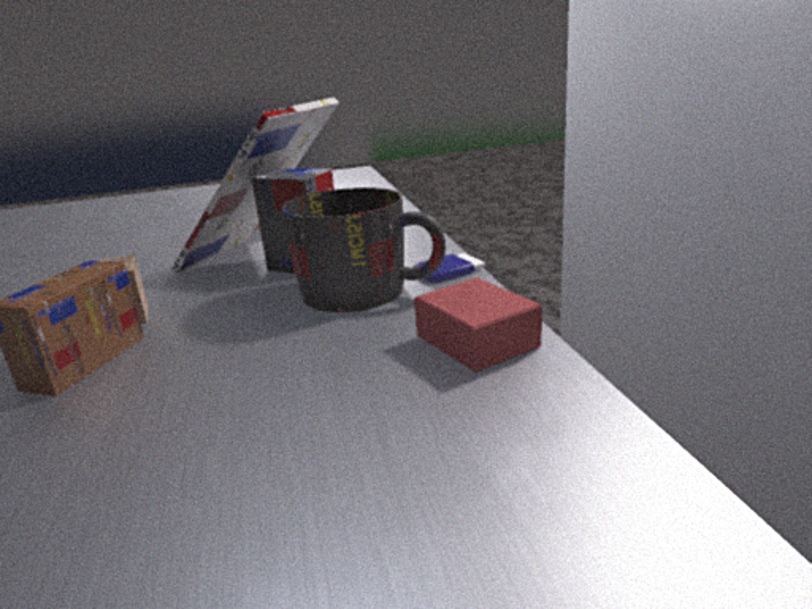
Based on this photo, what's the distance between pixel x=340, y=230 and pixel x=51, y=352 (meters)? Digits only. 0.19
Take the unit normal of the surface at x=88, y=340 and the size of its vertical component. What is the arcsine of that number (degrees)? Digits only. 0
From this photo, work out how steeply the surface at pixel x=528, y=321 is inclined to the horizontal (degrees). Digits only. 90
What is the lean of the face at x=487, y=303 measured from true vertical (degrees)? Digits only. 90
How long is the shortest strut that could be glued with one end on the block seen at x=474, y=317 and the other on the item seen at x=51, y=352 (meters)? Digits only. 0.19
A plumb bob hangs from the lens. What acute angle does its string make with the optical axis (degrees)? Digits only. 67
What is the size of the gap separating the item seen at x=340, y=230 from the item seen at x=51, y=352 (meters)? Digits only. 0.11
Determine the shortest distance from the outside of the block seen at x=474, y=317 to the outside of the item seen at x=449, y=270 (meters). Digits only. 0.07
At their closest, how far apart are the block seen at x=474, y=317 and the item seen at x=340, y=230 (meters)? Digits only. 0.04
